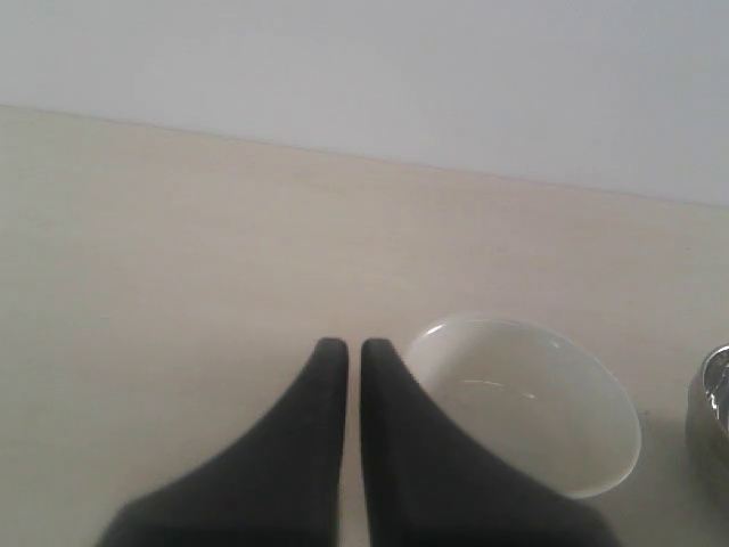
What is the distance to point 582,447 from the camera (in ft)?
1.08

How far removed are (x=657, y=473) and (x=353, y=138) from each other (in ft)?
1.54

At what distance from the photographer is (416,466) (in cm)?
6.8

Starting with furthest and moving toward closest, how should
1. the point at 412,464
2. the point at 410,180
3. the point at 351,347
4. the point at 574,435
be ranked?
the point at 410,180, the point at 574,435, the point at 351,347, the point at 412,464

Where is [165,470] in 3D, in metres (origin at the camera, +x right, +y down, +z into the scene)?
(-0.107, 0.120, 0.307)

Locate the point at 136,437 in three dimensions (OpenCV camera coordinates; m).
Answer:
(-0.129, 0.107, 0.322)

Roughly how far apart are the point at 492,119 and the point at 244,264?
1.134ft

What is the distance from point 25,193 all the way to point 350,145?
0.34 m

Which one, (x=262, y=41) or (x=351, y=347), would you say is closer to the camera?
(x=351, y=347)

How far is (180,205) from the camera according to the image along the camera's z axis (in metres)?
0.54

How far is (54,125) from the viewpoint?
662mm

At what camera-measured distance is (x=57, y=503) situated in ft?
0.93

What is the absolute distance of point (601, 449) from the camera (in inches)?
12.32

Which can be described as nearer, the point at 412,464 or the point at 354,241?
the point at 412,464

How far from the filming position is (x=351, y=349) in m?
0.11

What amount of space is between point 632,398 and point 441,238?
22.1 centimetres

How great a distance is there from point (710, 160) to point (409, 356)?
0.52 m

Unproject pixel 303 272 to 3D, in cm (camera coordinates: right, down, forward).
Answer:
(-5.0, 2.1, 47.3)

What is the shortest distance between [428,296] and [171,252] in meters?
0.22

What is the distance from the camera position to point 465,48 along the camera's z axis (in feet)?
1.99

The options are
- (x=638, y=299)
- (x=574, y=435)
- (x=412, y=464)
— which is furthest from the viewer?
(x=638, y=299)

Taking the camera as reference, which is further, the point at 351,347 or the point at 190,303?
the point at 190,303

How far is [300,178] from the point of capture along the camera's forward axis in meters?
0.62
